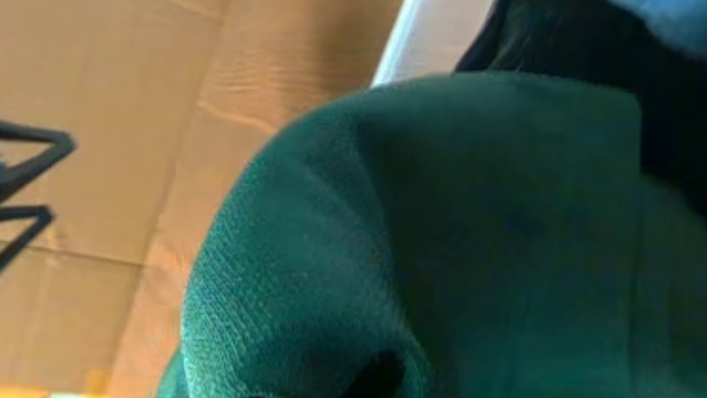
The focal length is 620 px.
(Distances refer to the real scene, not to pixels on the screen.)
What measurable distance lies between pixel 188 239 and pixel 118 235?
0.16 m

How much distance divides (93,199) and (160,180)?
97mm

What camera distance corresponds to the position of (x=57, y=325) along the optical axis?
85.1 centimetres

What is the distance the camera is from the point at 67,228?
82.6cm

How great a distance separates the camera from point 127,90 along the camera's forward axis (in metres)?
0.83

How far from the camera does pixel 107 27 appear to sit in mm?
795

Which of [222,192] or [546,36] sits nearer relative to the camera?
[546,36]

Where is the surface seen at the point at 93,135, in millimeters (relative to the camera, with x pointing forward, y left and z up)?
(817, 358, 88)

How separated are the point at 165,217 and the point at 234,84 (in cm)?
22.7

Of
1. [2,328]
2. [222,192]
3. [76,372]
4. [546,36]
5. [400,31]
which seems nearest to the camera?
[546,36]

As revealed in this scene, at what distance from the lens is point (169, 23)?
0.83m

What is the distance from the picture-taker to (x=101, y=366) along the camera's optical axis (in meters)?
0.90

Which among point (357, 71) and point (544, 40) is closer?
point (544, 40)

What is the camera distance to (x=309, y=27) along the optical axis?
64.0 centimetres

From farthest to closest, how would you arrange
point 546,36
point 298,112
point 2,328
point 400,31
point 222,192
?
point 2,328, point 222,192, point 298,112, point 400,31, point 546,36

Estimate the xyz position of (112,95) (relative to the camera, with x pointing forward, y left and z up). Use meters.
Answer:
(0.817, 0.331, 0.142)

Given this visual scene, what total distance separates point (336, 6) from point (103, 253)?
50.6 cm

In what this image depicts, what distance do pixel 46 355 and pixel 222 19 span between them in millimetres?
548

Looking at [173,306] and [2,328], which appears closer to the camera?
[173,306]

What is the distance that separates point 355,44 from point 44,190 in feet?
1.64

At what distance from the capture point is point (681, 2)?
0.19 meters

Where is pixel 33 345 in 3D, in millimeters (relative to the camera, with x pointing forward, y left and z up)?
(839, 456, -210)

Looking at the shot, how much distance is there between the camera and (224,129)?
763 mm
